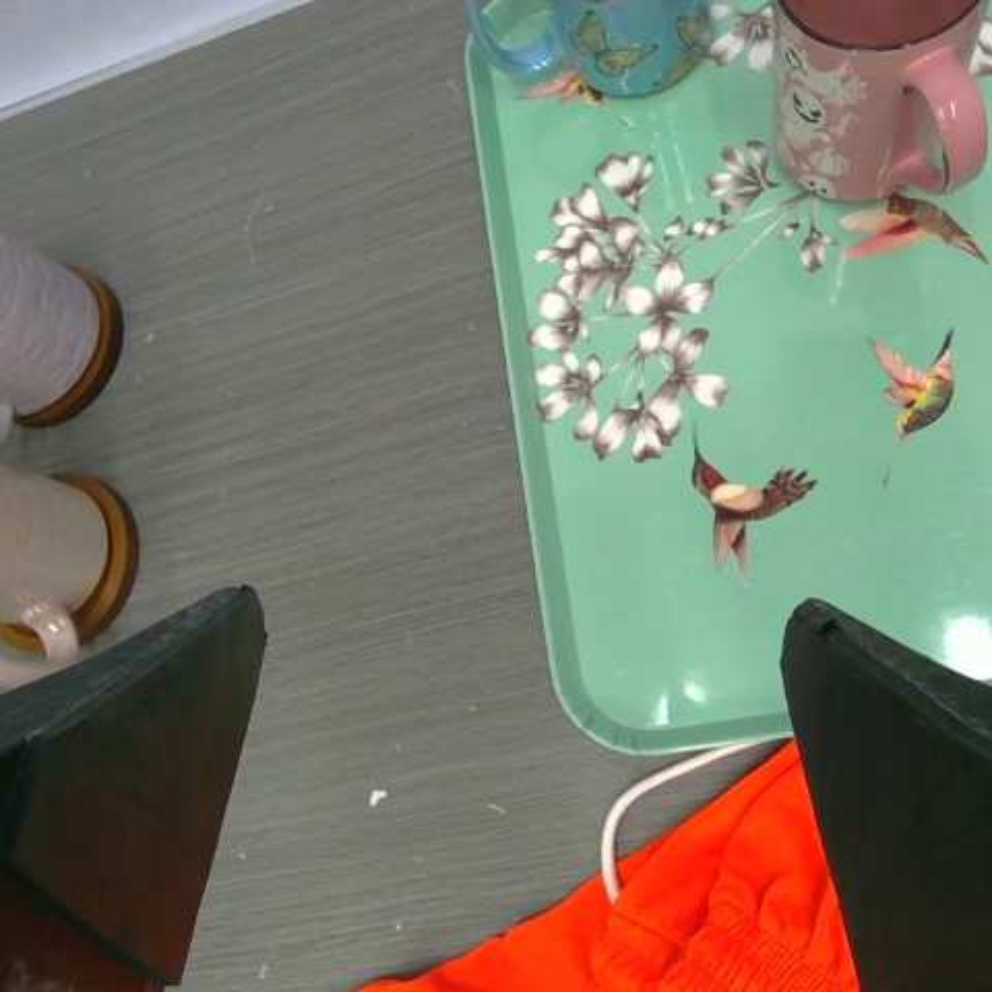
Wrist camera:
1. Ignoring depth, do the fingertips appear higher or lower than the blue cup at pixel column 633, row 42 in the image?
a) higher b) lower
b
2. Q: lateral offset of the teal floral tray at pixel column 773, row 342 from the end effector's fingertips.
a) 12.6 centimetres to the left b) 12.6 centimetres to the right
b
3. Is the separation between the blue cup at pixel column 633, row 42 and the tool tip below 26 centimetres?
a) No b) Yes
a
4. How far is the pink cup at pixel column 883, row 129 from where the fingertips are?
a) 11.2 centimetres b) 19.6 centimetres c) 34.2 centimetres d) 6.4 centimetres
c
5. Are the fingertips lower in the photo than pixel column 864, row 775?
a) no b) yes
a
